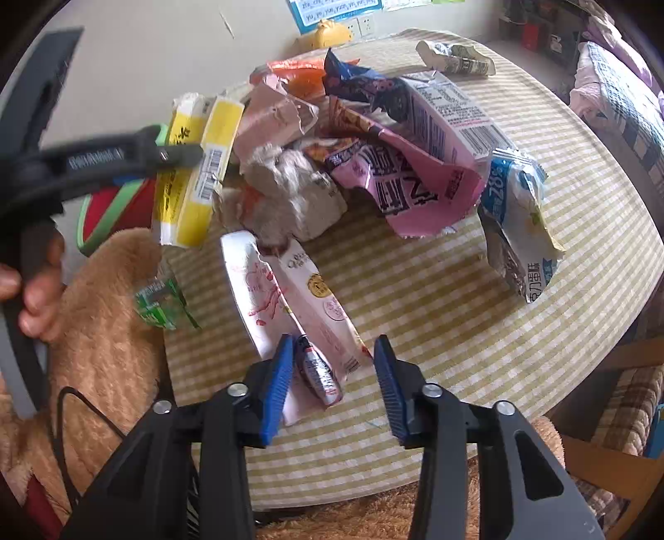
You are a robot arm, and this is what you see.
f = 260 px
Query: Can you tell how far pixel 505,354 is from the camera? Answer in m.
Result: 0.120
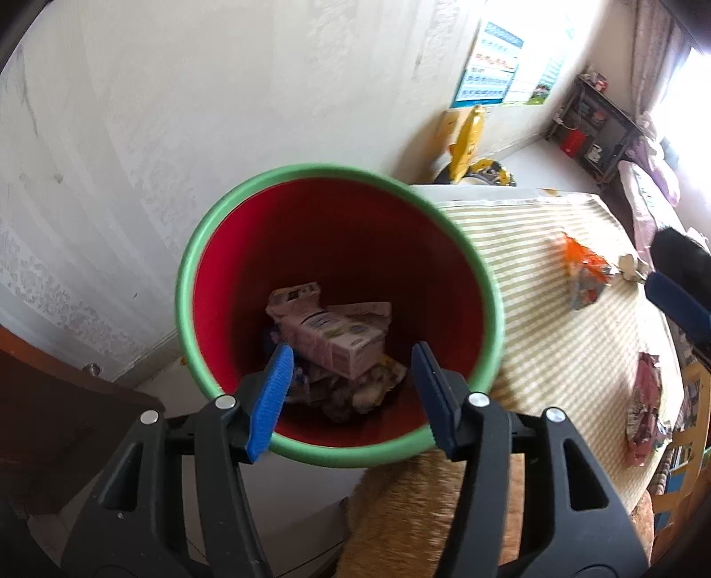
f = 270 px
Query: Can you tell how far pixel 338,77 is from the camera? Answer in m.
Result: 0.331
